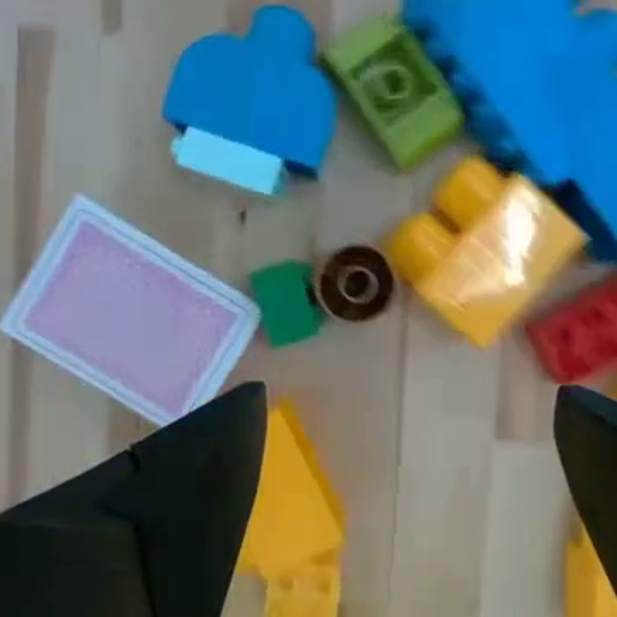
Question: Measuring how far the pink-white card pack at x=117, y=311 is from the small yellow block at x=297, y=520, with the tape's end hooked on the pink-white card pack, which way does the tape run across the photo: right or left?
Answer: Right

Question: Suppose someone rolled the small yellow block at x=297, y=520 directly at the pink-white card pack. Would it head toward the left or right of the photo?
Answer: Left

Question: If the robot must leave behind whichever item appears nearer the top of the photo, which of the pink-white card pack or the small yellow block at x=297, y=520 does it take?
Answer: The small yellow block

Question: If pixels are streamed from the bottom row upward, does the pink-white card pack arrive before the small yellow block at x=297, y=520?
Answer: No

